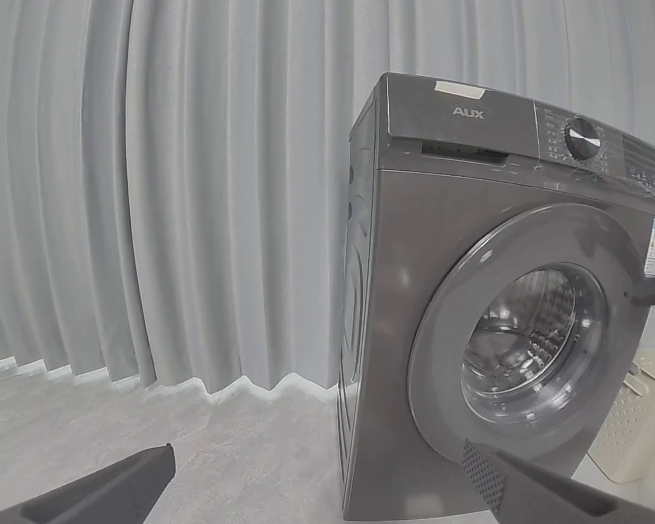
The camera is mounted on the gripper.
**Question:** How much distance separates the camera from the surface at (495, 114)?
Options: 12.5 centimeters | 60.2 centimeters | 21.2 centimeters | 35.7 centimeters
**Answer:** 35.7 centimeters

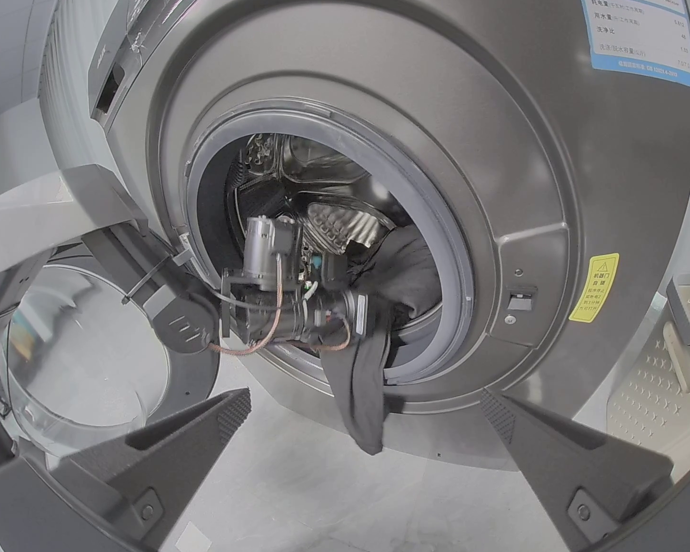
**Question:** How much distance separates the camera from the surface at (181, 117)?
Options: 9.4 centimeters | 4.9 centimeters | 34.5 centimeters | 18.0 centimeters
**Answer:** 18.0 centimeters

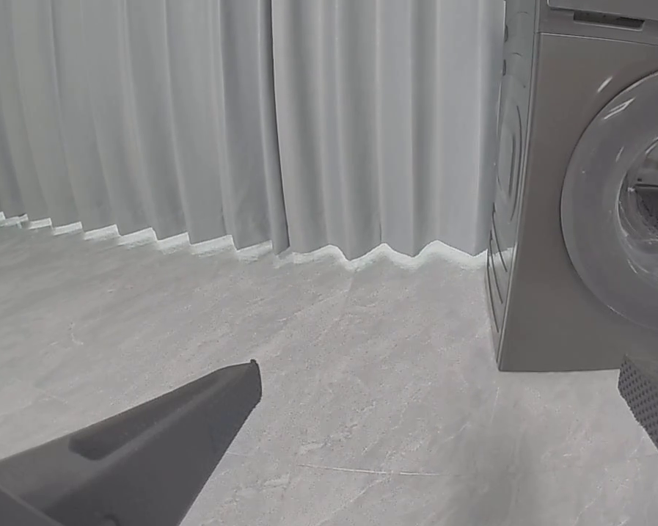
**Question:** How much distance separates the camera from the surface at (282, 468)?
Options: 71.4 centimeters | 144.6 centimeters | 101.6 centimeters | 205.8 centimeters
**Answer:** 71.4 centimeters

